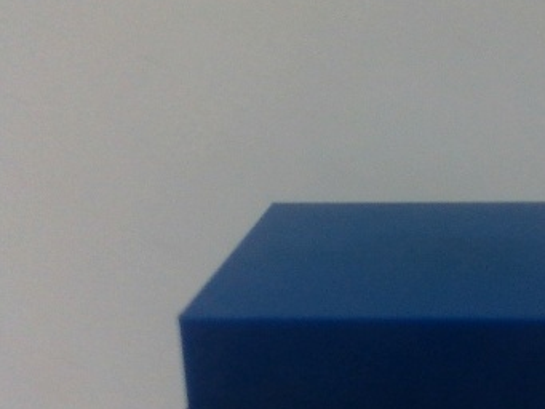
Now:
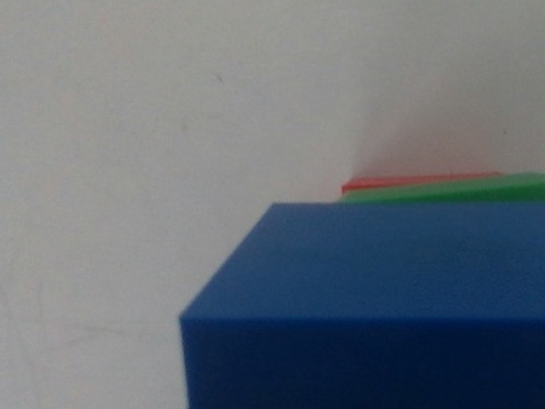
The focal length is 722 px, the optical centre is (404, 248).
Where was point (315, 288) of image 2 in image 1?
on the gripper
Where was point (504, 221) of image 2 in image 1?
moved
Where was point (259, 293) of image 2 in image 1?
on the gripper
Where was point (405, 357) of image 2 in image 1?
moved
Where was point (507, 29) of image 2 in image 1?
out of view
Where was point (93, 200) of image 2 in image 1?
out of view
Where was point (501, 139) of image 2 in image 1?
out of view
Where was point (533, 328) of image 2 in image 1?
on the gripper
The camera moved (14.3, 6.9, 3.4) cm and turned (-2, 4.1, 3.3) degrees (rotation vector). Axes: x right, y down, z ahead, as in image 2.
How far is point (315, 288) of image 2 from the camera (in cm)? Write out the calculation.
Match in image 1: it moves with the camera, so can't triangulate
Estimated depth ≈ 10.2 cm
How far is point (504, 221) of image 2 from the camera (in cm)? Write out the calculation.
Match in image 1: it moved, so can't triangulate
Estimated depth ≈ 14.0 cm
